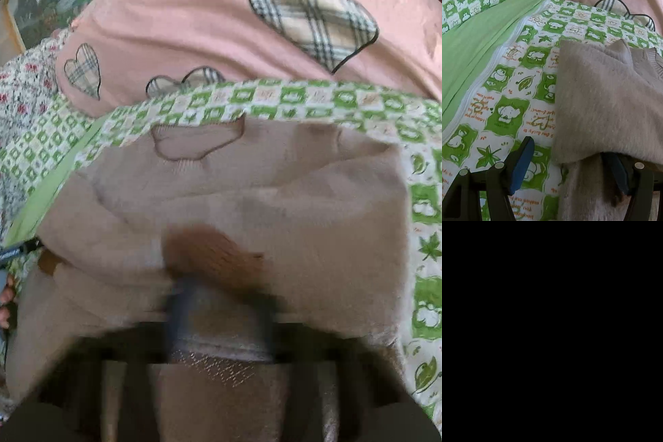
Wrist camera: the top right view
What's the distance between the surface at column 480, row 165 and the green-and-white checked quilt at column 503, row 92? Answer in m. -> about 0.087 meters
What's the distance between the surface at column 499, row 122 and the surface at column 461, row 160? Answer in m. -> about 0.059 meters
What's the distance between the surface at column 503, row 54 and the surface at column 604, row 96? Answer in m. -> about 0.159 meters
